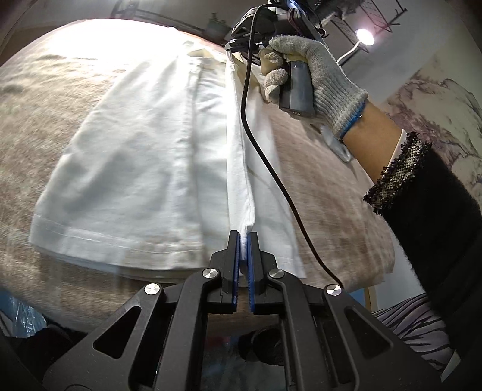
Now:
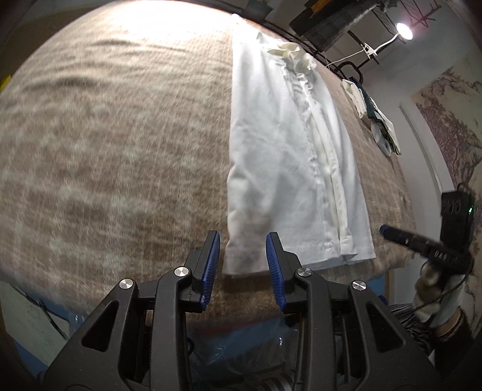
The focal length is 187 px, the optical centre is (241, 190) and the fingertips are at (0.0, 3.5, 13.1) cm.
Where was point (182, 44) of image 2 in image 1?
[99, 55]
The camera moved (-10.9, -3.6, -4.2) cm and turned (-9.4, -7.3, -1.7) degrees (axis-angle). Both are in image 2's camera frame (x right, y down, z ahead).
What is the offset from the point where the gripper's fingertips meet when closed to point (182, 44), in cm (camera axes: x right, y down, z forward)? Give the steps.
In image 1: (99, 55)
Lens distortion: too large to triangulate
Depth: about 19.0 cm
Right of the camera: about -8.3 cm
Down from the camera: about -20.3 cm
From the fingertips = (right, down, depth) - fingertips = (-8.3, -20.3, 19.0) - (0.0, 3.5, 13.1) = (-8.3, -23.8, 5.9) cm
Would the fingertips close on that exact spot? no
